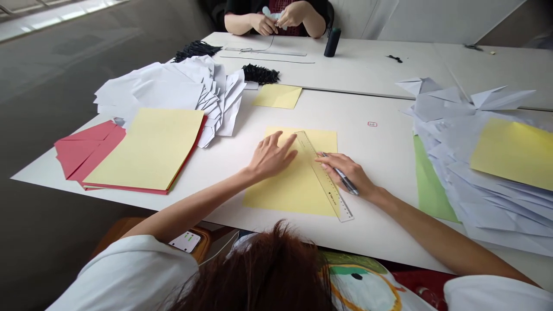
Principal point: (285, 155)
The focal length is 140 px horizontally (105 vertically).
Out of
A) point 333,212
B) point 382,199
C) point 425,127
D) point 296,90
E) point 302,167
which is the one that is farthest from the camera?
point 296,90

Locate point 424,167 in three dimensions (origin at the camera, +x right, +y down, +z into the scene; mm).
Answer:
(354, 42, 347)

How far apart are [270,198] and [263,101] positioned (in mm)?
418

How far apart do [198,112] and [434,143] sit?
67.6cm

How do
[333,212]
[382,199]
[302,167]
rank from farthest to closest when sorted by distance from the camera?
[302,167]
[333,212]
[382,199]

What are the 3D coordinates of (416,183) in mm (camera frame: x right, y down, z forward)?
(319, 91, 331)

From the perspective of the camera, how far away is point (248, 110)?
1.492ft

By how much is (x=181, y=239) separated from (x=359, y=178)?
736 millimetres

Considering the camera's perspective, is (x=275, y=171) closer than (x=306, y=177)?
Yes

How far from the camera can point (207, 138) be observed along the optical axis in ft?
1.260

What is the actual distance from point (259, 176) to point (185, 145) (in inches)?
10.05

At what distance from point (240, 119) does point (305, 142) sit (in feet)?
0.764

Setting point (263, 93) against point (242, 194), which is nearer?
point (242, 194)

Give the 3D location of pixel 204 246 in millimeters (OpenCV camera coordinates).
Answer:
(-318, 477, 536)

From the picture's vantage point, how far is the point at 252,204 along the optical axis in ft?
0.986

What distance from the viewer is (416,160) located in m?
0.359

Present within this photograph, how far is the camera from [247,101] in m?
0.479

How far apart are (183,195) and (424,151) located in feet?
2.075

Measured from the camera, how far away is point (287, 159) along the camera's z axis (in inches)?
12.22

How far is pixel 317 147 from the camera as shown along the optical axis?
0.371 m

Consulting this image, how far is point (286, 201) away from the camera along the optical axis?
30.1cm

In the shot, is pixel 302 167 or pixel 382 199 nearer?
pixel 382 199

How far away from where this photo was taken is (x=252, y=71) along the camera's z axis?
1.666ft
